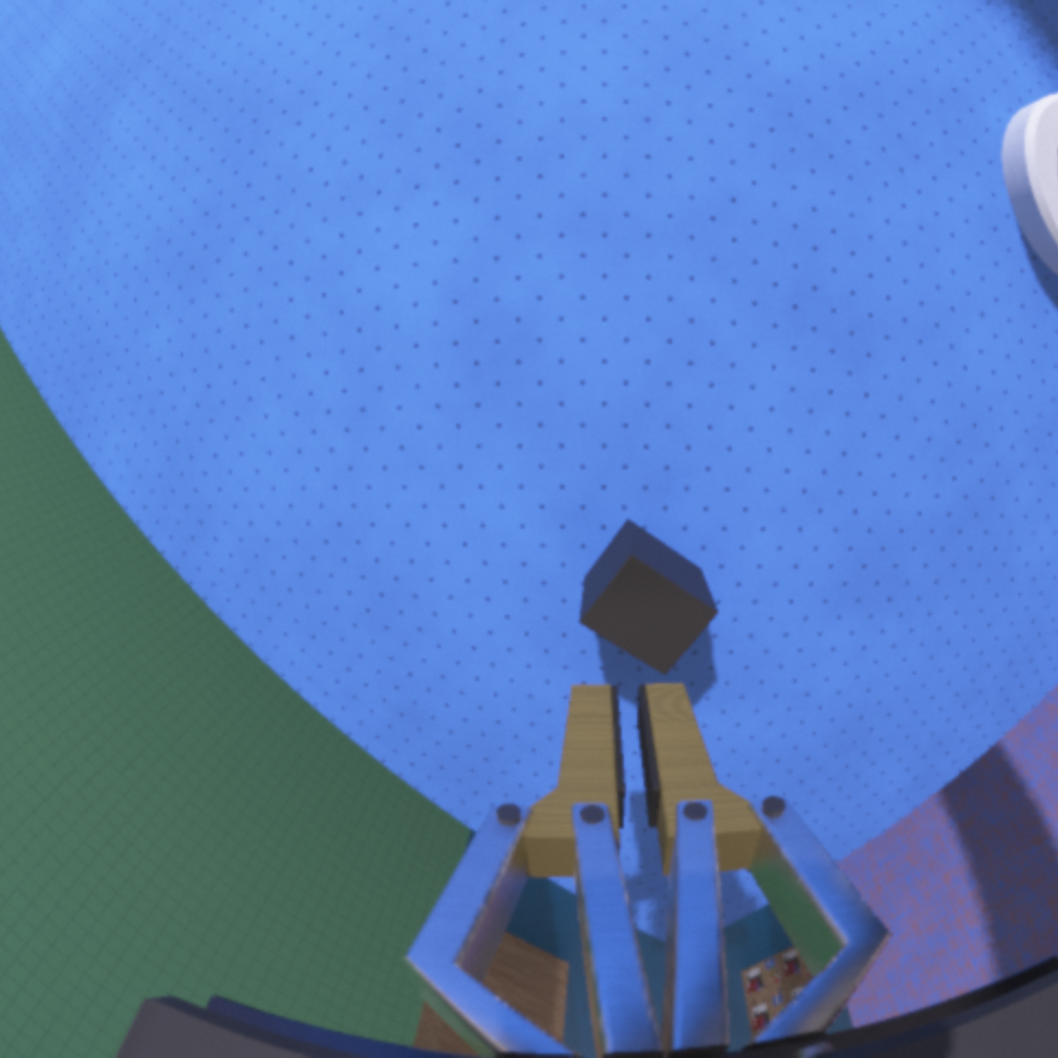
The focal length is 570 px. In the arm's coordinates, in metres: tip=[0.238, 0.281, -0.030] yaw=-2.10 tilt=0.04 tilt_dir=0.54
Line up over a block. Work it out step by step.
Block: pixel (646, 598)
Spot straight below the gripper: (624, 624)
Error right in the image ~ 0.007 m
Error up in the image ~ 0.009 m
Image right, in the arm's axes = (cos(yaw), sin(yaw)) = (cos(-2.10), sin(-2.10)) = (-0.505, -0.863)
Image up, in the arm's axes = (-sin(yaw), cos(yaw)) = (0.863, -0.505)
Move = error right * image right + error up * image up = 0.007 * (-0.505, -0.863) + 0.009 * (0.863, -0.505) = (0.004, -0.011) m
Goal = tip + move = (0.238, 0.281) + (0.004, -0.011) = (0.242, 0.270) m
Distance to move = sqrt(0.004**2 + (-0.011)**2) = 0.012 m
Lined up before the move (within 0.02 m)? 0.012 < 0.02, so yes
